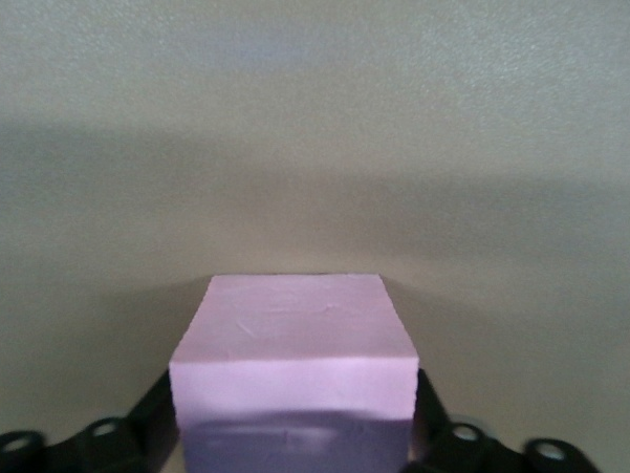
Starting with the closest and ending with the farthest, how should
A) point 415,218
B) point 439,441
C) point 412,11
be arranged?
point 439,441 → point 412,11 → point 415,218

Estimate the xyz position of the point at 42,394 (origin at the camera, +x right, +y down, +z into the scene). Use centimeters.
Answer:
(-11.1, 6.4, 16.5)

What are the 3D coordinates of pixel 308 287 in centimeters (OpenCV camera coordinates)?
(-0.2, 1.8, 14.5)

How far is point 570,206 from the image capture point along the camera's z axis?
0.153 meters

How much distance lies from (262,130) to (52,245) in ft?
0.285

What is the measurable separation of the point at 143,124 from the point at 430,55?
0.099 meters

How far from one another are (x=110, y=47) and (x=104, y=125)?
0.080 feet

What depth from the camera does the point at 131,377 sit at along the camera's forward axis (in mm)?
165

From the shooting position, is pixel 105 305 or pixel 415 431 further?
pixel 105 305

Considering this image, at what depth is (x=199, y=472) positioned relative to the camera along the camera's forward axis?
11.5 centimetres

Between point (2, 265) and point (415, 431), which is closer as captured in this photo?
point (415, 431)

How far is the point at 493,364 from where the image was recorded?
17.2cm

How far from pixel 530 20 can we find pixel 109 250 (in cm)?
16.7

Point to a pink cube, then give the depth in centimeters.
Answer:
(296, 335), 11.7 centimeters

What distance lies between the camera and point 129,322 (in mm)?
158

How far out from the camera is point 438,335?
0.166 metres

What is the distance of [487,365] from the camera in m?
0.171

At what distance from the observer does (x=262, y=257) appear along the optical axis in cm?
15.3
